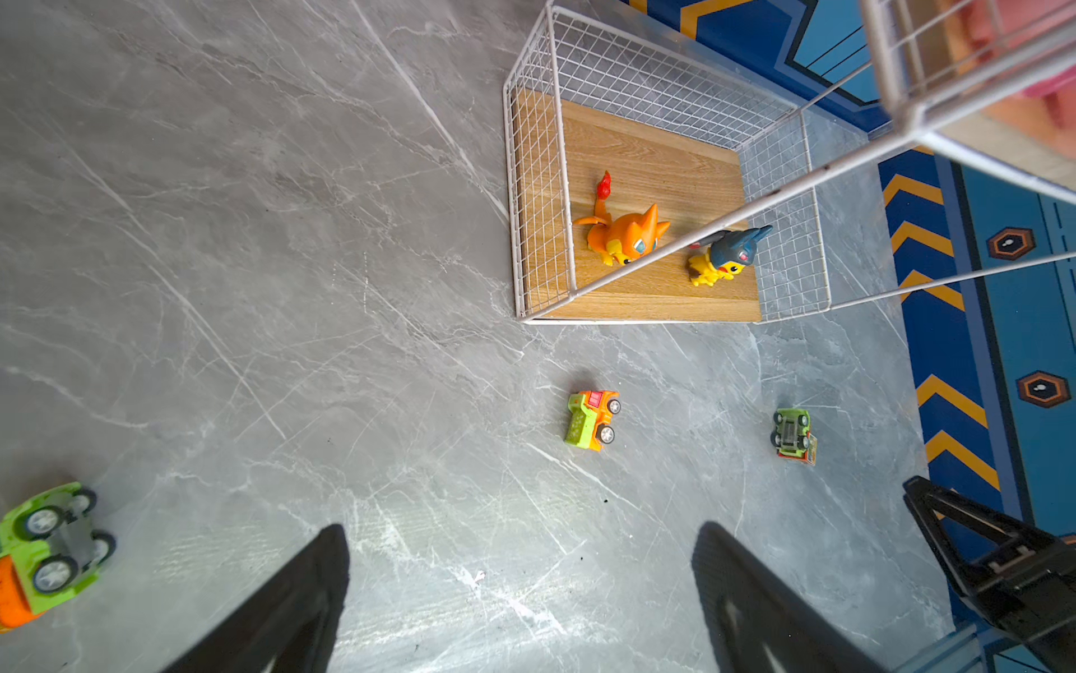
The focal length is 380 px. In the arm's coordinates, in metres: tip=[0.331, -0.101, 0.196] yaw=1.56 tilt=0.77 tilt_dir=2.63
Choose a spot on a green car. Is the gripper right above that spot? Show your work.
Green car: pixel (793, 440)
Going straight down, the gripper lands at: (407, 461)
Error right in the picture ≈ 0.399 m
Error up in the picture ≈ -0.002 m
Picture right, in the arm's axes = (cos(yaw), sin(yaw)) = (cos(1.56), sin(1.56)) = (0.011, 1.000)
Picture up, in the arm's axes = (-sin(yaw), cos(yaw)) = (-1.000, 0.011)
Move = error right * picture right + error up * picture up = 0.399 * (0.011, 1.000) + (-0.002) * (-1.000, 0.011) = (0.006, 0.399) m
New position = tip + move = (0.331, -0.101) + (0.006, 0.399) = (0.337, 0.298) m
Length of the move = sqrt(0.006^2 + 0.399^2) = 0.399 m
Lined up (within 0.02 m)? 0.399 >= 0.02, so no
